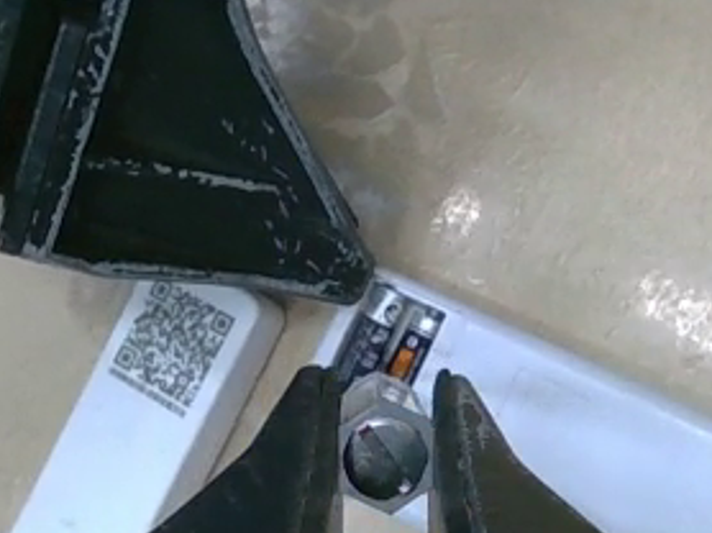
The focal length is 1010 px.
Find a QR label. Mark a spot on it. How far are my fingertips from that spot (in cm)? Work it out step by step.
Where the fingertips would meet: pixel (389, 395), depth: about 14.9 cm
QR label: pixel (165, 360), depth: about 25.6 cm
Ahead = object depth - fingertip depth = 25.6 - 14.9 = 10.7 cm
Right of the fingertips: about -5.8 cm
Down from the fingertips: about 0.4 cm
Distance = sqrt(ahead^2 + right^2 + down^2) = sqrt(10.7^2 + (-5.8)^2 + 0.4^2) = 12.2 cm
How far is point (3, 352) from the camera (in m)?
0.29
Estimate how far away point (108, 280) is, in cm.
28.8
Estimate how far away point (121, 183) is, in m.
0.21
